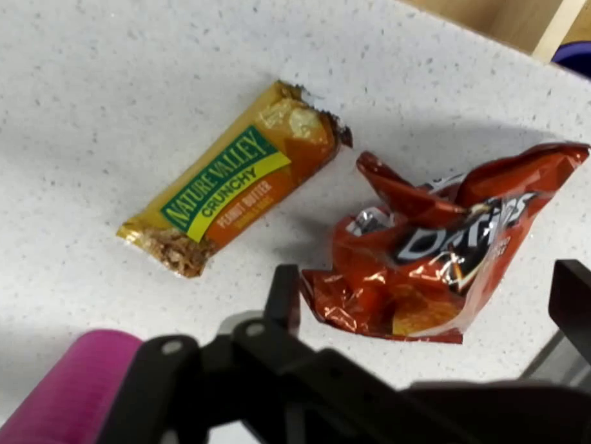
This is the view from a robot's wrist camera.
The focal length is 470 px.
The longest visible dimension of the yellow-green Nature Valley bar is 0.11 metres.
In reality, the yellow-green Nature Valley bar is 0.04 metres wide.
Along the camera's viewing axis, the yellow-green Nature Valley bar is 0.23 metres out.
